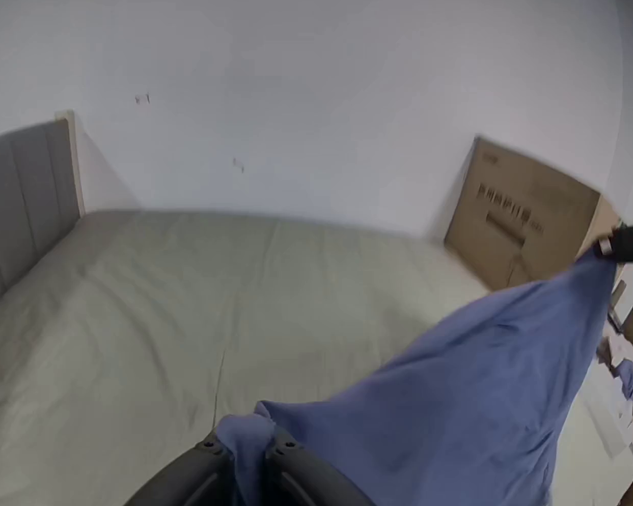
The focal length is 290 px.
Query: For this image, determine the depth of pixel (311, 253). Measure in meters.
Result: Approximately 0.839m
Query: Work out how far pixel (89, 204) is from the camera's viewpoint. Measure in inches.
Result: Approximately 33.7in
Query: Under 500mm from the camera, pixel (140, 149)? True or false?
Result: False
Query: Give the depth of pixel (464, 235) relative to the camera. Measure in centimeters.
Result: Approximately 116.4cm
